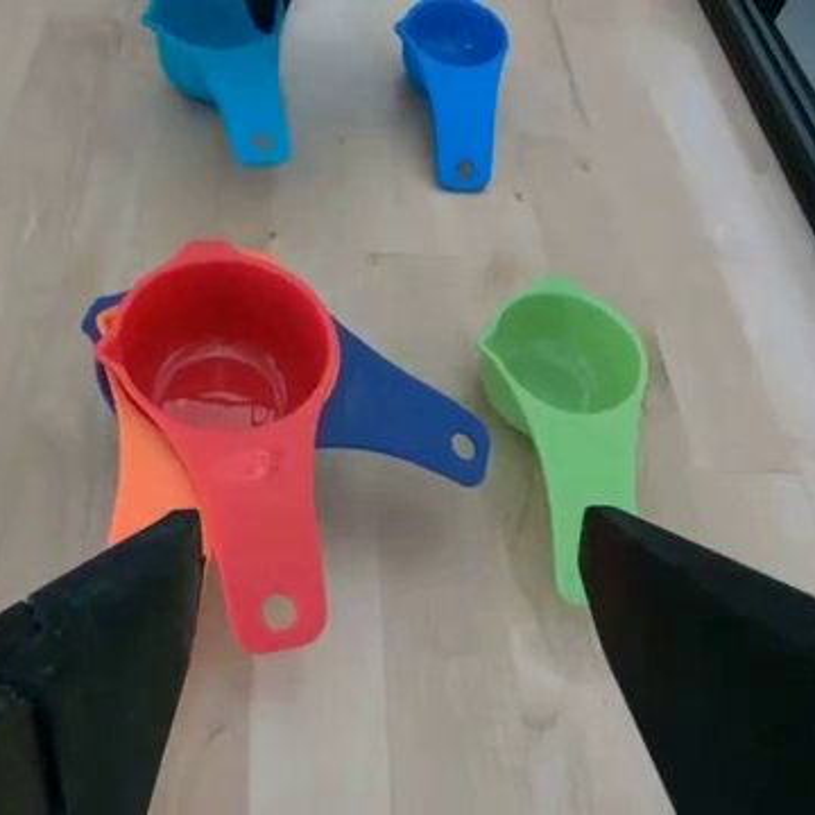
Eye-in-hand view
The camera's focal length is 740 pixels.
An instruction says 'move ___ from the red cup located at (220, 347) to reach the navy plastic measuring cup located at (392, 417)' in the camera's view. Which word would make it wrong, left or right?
left

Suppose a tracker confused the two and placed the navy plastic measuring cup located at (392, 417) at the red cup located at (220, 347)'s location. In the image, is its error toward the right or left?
left

